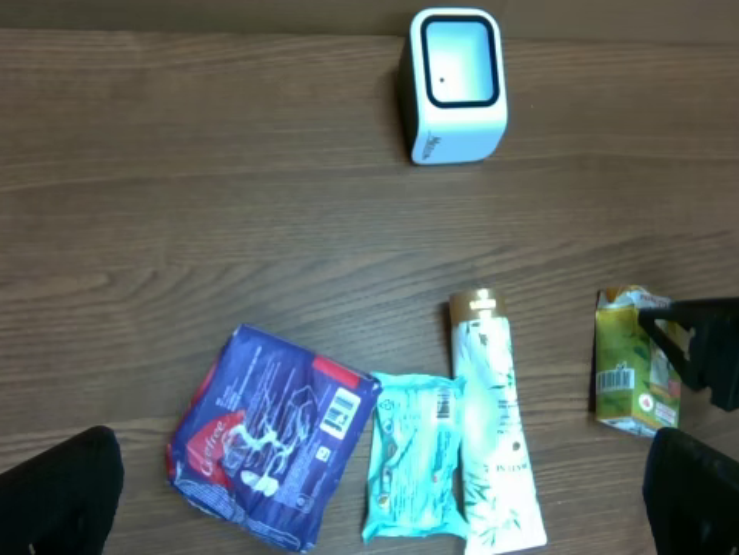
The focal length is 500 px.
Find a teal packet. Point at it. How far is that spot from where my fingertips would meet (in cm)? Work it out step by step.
Where the fingertips would meet: at (369, 456), depth ≈ 9.5 cm
Teal packet: at (419, 407), depth ≈ 40.5 cm
Forward = object depth - fingertip depth = 40.5 - 9.5 = 31.0 cm
Right of the fingertips ≈ 3.7 cm
Down from the fingertips ≈ 7.0 cm
Straight-line distance = √(forward² + right² + down²) = √(31.0² + 3.7² + 7.0²) = 32.0 cm
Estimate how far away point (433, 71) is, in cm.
45.3
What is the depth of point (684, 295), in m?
0.518
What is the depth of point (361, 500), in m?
0.402
